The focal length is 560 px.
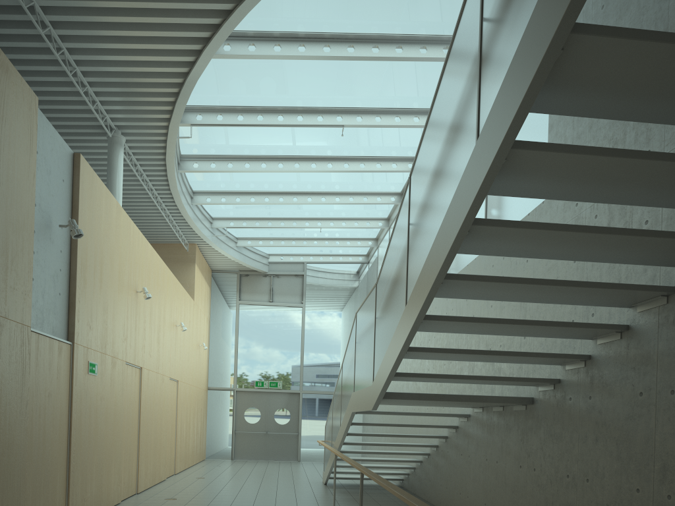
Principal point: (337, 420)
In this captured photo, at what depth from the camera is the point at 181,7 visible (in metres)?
5.49

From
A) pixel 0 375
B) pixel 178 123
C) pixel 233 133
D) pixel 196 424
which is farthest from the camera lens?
pixel 196 424

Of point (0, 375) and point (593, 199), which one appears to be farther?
point (0, 375)

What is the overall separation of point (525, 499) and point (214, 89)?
6.89m

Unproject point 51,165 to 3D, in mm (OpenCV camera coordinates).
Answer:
(-2826, -2528, 5538)

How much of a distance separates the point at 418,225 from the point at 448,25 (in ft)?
14.9

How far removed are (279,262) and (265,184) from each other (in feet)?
18.3

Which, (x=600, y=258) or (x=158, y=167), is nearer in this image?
(x=600, y=258)

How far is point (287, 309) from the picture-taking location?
16977mm

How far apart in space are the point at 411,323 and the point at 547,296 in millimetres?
902

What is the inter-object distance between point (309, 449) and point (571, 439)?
1268cm

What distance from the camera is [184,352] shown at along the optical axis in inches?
501

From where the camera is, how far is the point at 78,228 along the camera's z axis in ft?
20.0

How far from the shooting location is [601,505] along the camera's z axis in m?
4.23

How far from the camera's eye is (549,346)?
514 centimetres

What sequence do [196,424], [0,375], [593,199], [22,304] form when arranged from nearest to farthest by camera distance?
[593,199] < [0,375] < [22,304] < [196,424]

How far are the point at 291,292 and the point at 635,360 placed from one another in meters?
14.1

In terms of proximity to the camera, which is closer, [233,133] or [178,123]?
[178,123]

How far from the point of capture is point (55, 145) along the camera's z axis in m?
5.60

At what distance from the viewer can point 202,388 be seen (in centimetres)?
1554

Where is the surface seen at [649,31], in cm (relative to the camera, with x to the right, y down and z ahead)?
(107, -133, 191)

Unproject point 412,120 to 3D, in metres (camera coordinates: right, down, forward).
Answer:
(1.16, -4.64, 8.67)

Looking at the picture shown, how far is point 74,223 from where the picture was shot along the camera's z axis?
5.62m
